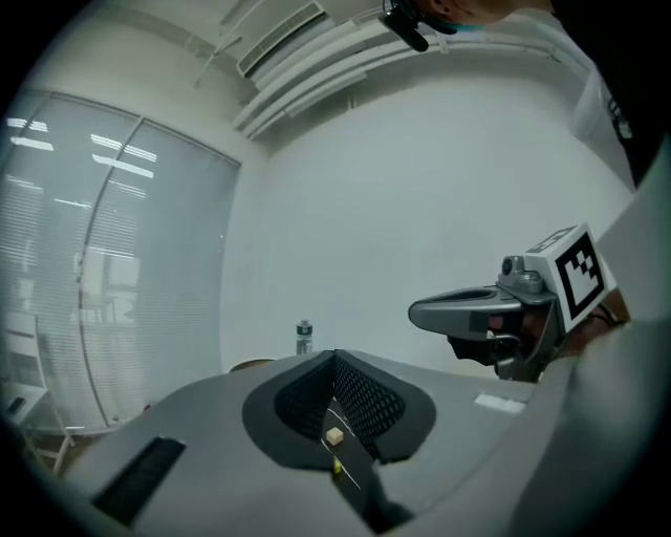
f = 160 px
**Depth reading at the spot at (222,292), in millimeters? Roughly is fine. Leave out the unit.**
1163

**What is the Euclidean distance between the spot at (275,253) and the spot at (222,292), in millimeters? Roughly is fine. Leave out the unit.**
572

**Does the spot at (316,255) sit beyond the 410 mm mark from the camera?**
yes

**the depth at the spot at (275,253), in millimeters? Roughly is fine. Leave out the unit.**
1205

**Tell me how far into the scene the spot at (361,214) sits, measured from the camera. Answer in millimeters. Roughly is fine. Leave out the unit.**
890

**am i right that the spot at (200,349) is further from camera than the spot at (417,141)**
yes

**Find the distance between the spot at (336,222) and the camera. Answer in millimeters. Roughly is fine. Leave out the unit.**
965

